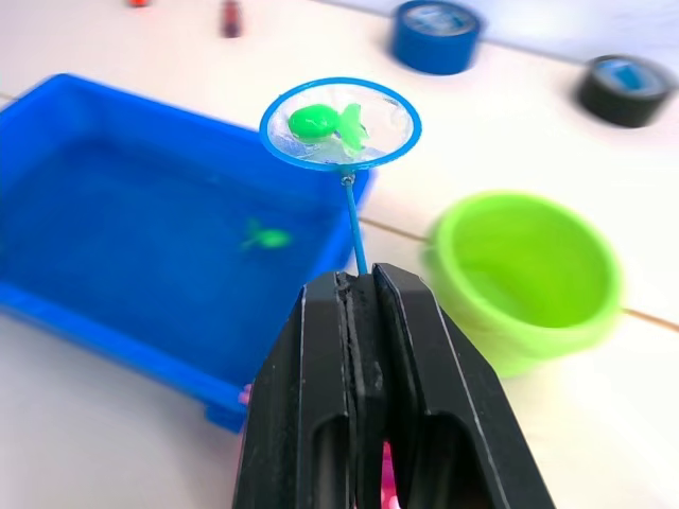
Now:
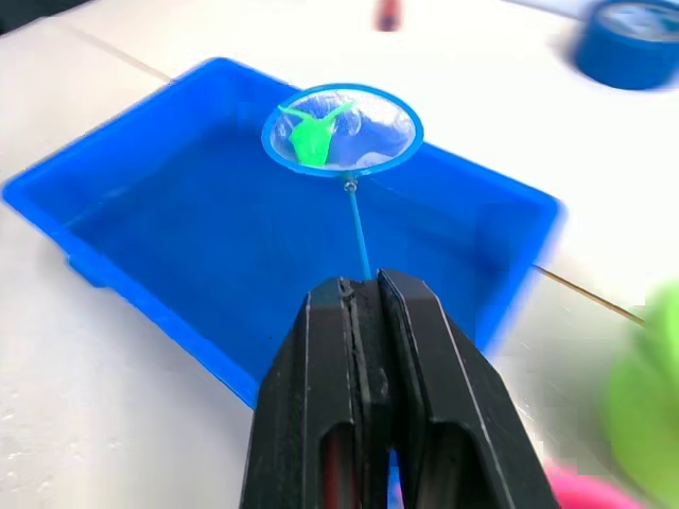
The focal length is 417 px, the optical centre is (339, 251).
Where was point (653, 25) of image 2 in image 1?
[448, 22]
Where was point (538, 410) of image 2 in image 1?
hidden
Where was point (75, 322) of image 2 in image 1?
out of view
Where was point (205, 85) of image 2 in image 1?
[52, 102]
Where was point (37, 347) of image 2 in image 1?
out of view
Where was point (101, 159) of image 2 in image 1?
out of view
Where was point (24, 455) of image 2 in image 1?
out of view
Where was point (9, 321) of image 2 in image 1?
out of view
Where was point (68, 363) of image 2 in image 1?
out of view
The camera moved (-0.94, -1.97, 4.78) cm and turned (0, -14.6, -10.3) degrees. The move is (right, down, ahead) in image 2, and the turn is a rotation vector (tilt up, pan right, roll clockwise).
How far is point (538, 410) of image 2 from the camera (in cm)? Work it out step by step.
In image 1: hidden, so can't triangulate
Depth ≈ 23.7 cm
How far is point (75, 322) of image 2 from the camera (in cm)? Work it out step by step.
In image 1: out of view, so can't triangulate
Depth ≈ 29.3 cm
